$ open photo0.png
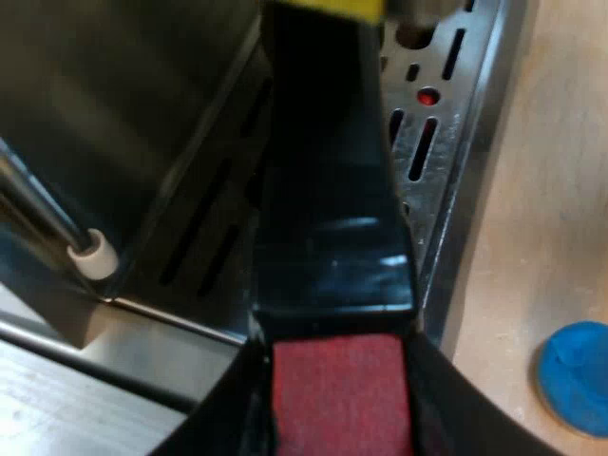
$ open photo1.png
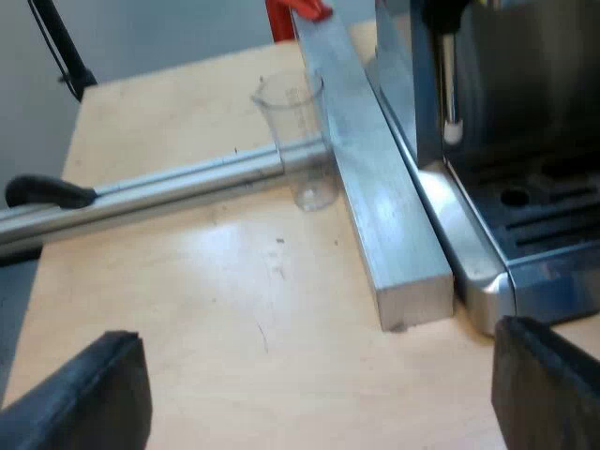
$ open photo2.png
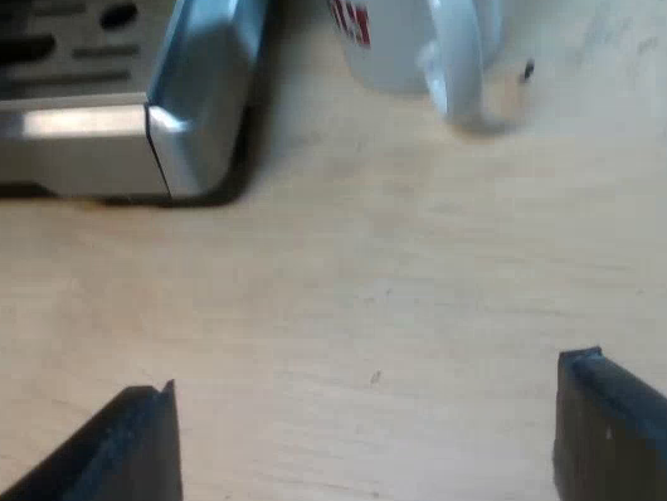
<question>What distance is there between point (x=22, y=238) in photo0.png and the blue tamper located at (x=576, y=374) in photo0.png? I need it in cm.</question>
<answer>21.7 cm.</answer>
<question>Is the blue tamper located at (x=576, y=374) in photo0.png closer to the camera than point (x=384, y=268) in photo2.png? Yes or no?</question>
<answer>Yes.</answer>
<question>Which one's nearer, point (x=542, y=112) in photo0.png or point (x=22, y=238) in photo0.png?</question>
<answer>Point (x=22, y=238) in photo0.png.</answer>
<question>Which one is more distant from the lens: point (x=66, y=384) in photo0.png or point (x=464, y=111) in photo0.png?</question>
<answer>Point (x=464, y=111) in photo0.png.</answer>
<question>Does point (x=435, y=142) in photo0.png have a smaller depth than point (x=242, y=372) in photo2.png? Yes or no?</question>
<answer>Yes.</answer>
